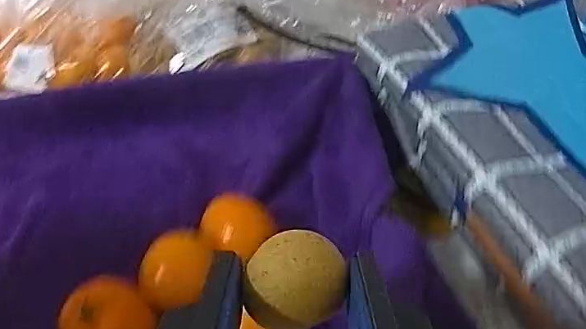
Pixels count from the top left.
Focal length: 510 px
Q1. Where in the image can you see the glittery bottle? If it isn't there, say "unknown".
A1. unknown

